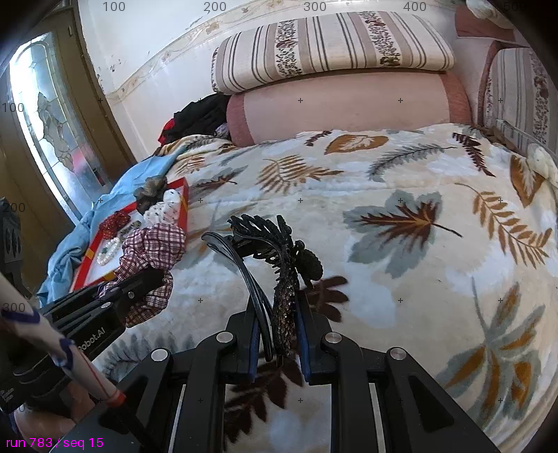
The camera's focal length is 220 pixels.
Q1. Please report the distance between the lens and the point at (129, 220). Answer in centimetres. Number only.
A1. 42.5

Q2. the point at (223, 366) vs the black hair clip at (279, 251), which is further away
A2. black hair clip at (279, 251)

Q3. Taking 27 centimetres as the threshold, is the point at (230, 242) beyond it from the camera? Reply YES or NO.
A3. NO

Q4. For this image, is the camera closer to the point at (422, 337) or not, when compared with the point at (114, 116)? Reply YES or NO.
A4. YES

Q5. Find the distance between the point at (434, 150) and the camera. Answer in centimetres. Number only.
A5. 30.9

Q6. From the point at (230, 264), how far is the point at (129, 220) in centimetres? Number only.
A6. 35.2

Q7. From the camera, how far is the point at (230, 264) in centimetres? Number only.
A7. 25.0

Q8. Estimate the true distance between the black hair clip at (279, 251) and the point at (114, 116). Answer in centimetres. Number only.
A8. 149.2

